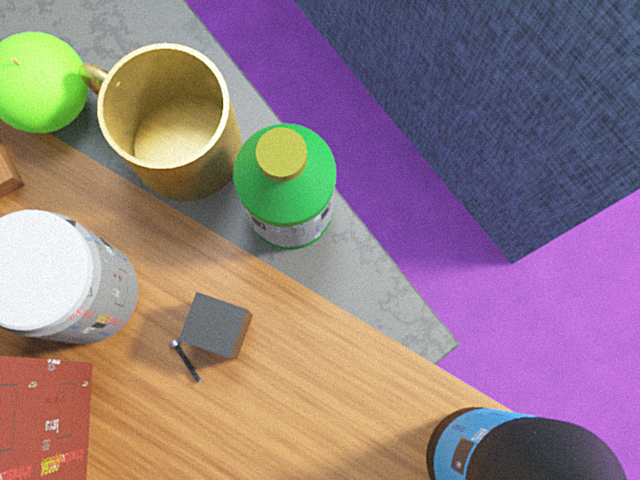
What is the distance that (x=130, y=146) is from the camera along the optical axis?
1.919ft

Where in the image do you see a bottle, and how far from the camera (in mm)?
[286,185], 465 mm

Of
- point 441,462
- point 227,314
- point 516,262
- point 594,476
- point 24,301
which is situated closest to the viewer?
point 594,476

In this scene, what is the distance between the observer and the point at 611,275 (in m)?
1.446

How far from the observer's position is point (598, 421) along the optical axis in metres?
1.397

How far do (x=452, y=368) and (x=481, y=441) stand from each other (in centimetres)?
102.1

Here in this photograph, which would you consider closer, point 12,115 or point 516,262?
point 12,115

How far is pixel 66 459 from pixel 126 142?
0.758ft

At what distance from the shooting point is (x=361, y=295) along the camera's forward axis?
583mm

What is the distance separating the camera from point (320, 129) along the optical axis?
149.7cm

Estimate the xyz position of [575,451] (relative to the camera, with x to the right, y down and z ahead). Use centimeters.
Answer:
(11.9, 9.8, 35.3)

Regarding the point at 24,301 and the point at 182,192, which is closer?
the point at 24,301

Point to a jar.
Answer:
(62, 280)

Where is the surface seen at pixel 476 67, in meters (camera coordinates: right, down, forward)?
(0.212, -0.234, 1.029)

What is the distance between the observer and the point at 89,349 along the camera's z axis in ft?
1.884

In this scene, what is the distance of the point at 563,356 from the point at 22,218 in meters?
1.170

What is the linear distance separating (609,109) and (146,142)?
0.505 m

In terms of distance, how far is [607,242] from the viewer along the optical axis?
145.7cm

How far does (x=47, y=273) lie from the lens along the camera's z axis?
0.457 meters
